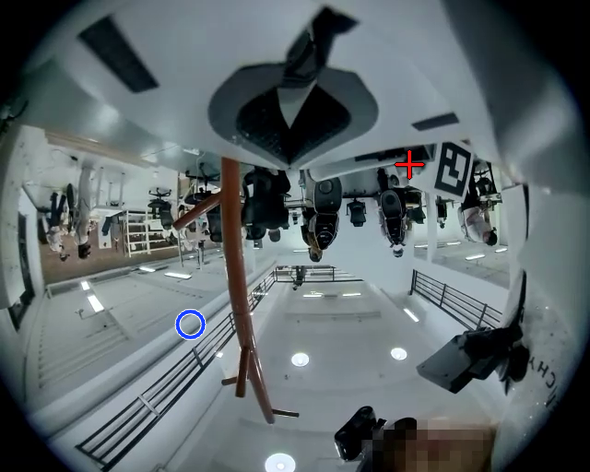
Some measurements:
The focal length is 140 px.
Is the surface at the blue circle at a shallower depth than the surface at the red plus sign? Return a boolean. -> False
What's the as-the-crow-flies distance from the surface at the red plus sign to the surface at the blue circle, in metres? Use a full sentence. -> The straight-line distance between the surface at the red plus sign and the surface at the blue circle is 2.93 m.
